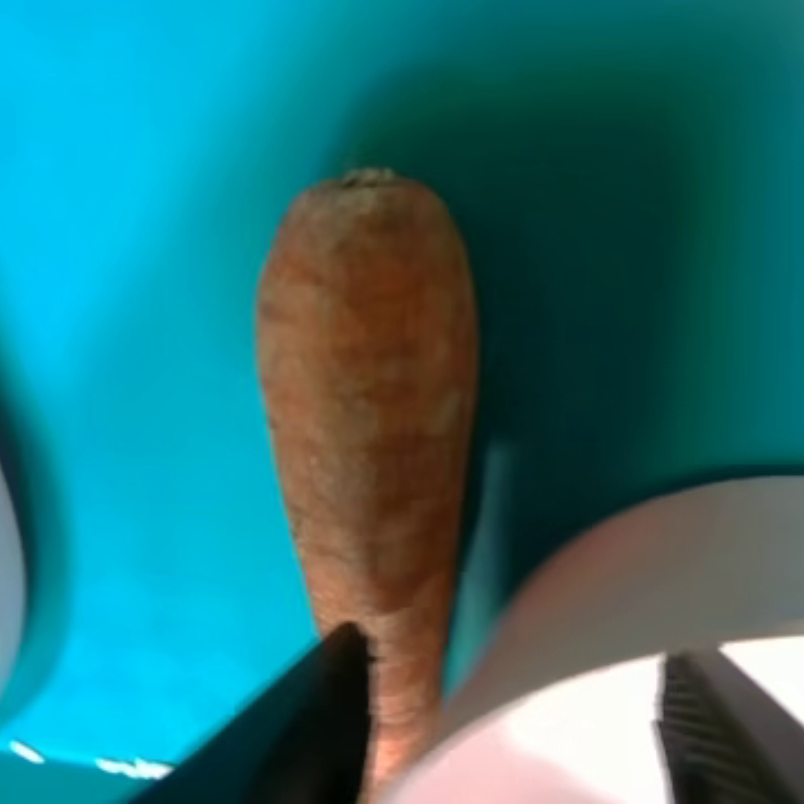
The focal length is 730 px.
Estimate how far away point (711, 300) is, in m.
0.102
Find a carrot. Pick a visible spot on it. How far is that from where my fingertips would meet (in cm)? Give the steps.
Where the fingertips would meet: pixel (512, 665), depth: about 9.5 cm
Carrot: pixel (365, 291), depth: about 8.3 cm
Ahead = object depth - fingertip depth = 8.3 - 9.5 = -1.2 cm
Right of the fingertips: about -1.7 cm
Down from the fingertips: about -4.7 cm
Distance = sqrt(ahead^2 + right^2 + down^2) = sqrt((-1.2)^2 + (-1.7)^2 + (-4.7)^2) = 5.1 cm
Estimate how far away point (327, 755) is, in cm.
7.5
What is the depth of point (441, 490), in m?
0.100
